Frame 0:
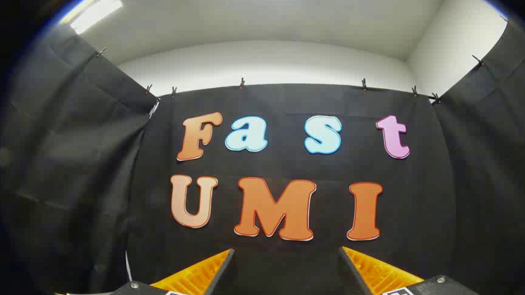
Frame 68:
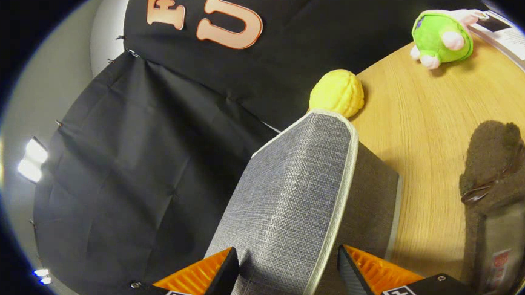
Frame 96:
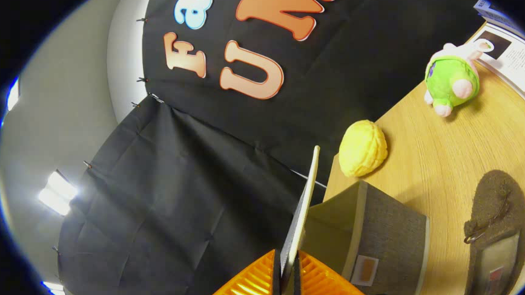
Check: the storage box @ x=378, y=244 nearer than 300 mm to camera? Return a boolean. true
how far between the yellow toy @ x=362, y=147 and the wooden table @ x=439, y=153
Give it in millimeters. 207 mm
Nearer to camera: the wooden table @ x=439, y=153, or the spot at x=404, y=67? the wooden table @ x=439, y=153
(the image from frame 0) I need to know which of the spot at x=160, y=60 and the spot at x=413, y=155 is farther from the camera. the spot at x=160, y=60
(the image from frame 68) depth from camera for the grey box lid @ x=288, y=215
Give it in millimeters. 127 mm
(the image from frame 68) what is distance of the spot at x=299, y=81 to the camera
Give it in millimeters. 797 mm
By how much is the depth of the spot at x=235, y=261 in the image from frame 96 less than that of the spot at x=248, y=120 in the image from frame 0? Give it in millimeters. 324 mm
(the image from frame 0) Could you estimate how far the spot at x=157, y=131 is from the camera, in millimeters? 1202 mm
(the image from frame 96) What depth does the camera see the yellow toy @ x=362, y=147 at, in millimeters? 464 mm
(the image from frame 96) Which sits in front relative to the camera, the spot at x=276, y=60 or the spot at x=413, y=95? the spot at x=413, y=95
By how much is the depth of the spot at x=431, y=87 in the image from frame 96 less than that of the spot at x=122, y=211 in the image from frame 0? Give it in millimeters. 615 mm
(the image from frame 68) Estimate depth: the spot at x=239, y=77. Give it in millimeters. 913 mm
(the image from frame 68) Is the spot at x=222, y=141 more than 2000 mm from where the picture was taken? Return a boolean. false
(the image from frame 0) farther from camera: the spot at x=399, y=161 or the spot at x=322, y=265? the spot at x=399, y=161
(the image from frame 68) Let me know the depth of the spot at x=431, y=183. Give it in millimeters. 182 mm
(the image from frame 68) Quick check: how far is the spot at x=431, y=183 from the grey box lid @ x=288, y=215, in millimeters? 206 mm
